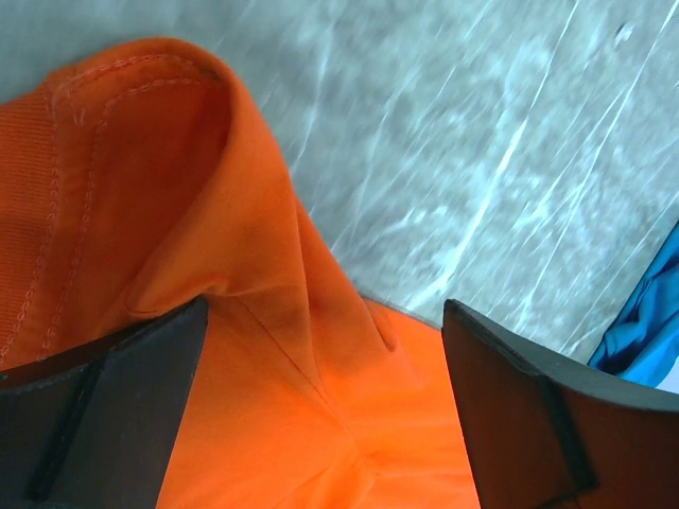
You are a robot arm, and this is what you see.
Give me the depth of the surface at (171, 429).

It's 12.2 centimeters away.

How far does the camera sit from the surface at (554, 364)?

The surface at (554, 364) sits about 8.8 centimeters away.

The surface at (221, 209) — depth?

That's 12.4 centimeters.

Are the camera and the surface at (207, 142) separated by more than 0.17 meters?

no

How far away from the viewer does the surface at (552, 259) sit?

It's roughly 30.4 centimeters from the lens.

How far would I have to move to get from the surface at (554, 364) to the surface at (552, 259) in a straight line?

24.4 centimeters

